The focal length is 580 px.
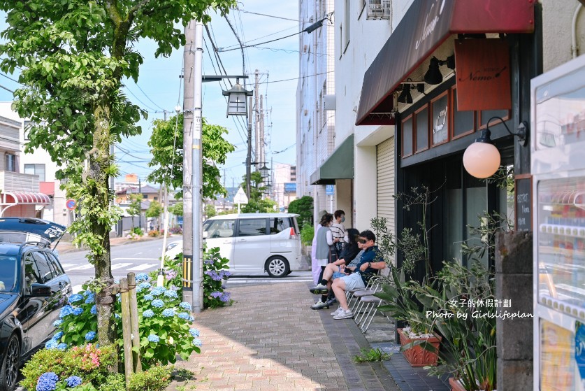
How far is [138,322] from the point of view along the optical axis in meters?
5.75

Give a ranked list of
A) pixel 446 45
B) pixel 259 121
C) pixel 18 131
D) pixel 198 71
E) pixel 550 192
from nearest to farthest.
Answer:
pixel 550 192 < pixel 446 45 < pixel 198 71 < pixel 18 131 < pixel 259 121

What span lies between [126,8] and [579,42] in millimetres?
4352

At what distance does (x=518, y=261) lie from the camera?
11.7ft

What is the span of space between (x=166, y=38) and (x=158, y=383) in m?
3.46

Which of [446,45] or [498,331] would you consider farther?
[446,45]

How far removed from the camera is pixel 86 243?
17.4 feet

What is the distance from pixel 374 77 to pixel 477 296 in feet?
12.3

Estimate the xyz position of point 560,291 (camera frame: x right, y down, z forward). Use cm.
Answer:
(144, 51, 312)

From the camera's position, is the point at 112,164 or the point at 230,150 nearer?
the point at 112,164

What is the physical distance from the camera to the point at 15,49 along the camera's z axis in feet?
17.1

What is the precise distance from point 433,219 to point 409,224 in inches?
13.1

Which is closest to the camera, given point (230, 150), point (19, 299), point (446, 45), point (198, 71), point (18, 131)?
point (446, 45)

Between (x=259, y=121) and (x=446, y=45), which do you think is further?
(x=259, y=121)

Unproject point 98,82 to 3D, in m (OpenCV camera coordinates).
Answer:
(-1.74, -1.02, 5.22)

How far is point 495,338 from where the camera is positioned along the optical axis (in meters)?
4.29

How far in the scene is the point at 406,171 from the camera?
784 centimetres

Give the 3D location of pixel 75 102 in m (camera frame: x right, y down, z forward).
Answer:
(-2.08, -0.89, 5.57)

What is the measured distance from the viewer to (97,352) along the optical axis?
17.7 feet

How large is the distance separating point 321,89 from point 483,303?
20380 millimetres

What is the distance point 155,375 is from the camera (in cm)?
548

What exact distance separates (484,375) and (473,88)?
2189 mm

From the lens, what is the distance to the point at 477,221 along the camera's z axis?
6504 mm
